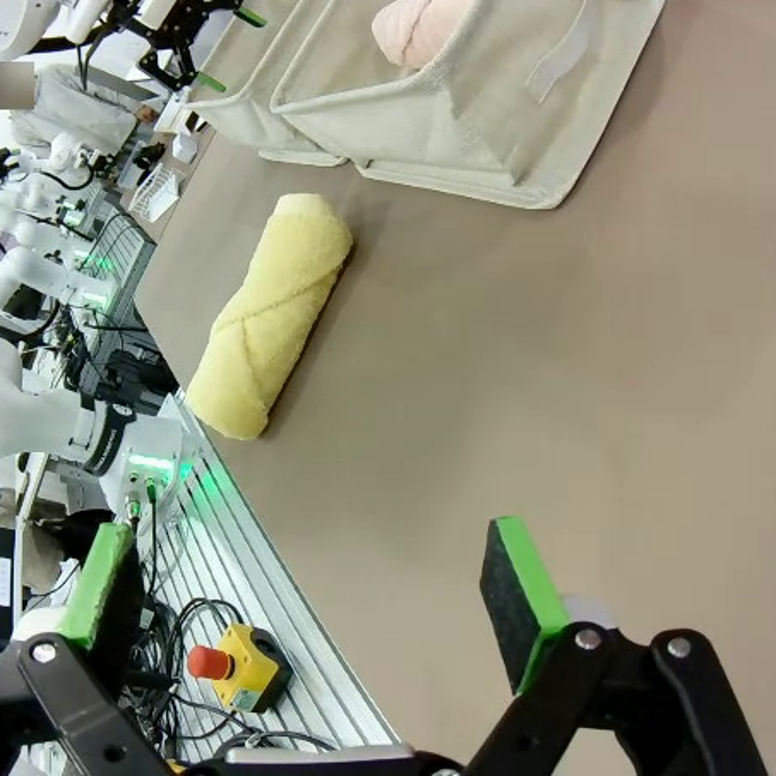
The yellow towel is approximately eight centimetres in width.
End to end, the yellow towel spans about twenty-two centimetres.
The camera's distance to the red stop button comes out to sixty-two centimetres.
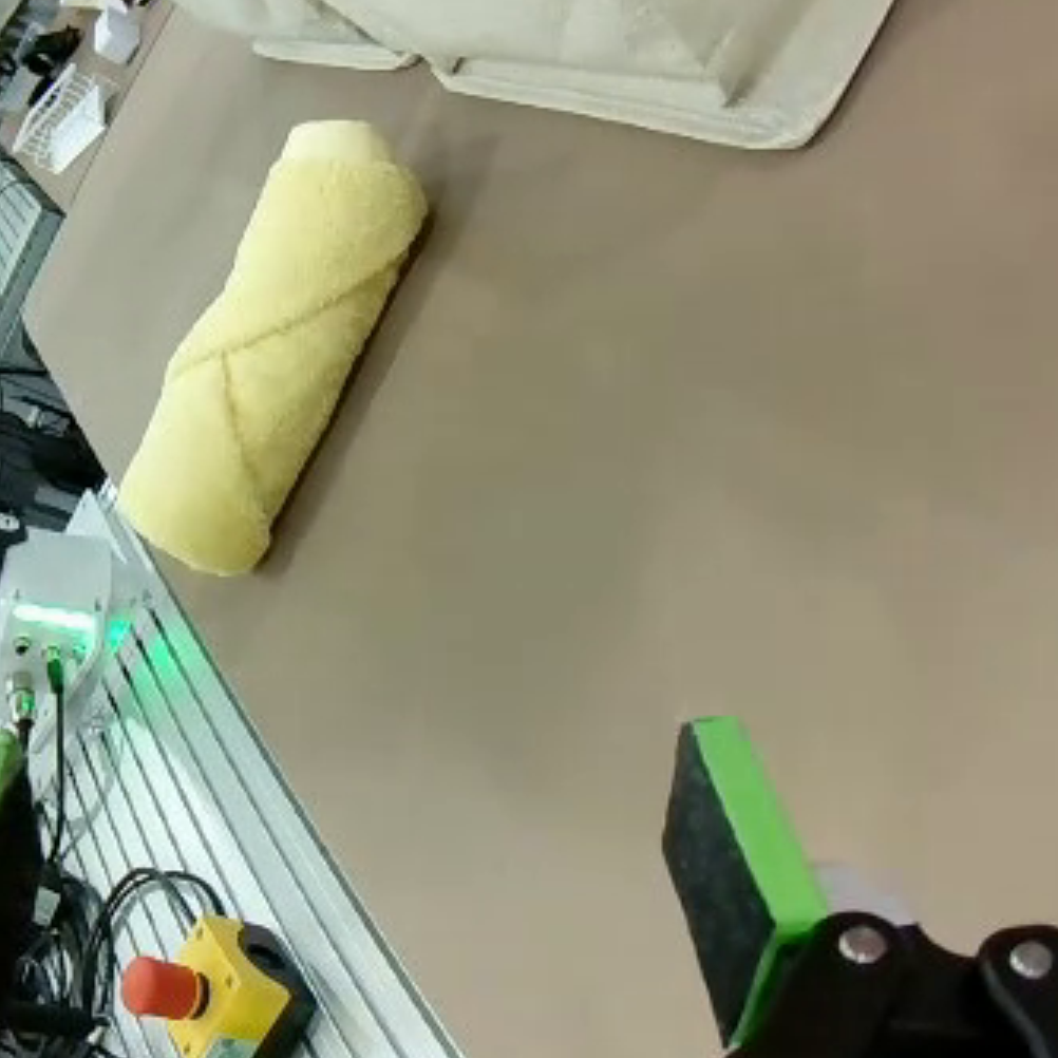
The camera's distance to the yellow towel comes out to fifty-three centimetres.
